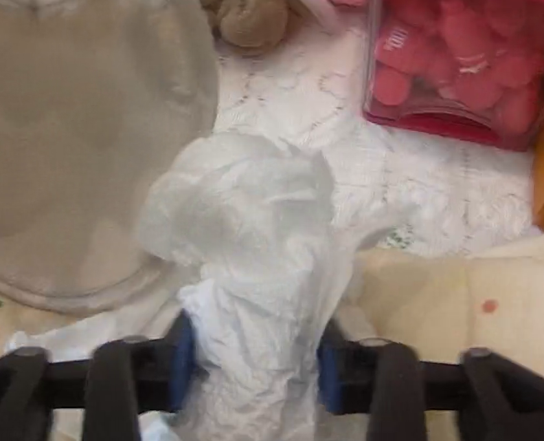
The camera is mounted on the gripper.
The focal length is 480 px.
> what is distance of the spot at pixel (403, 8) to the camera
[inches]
9.3
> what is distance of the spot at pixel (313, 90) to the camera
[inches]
12.5
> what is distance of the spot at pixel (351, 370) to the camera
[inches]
3.5
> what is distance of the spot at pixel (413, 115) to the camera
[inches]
11.8
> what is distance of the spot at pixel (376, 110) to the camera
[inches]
11.9
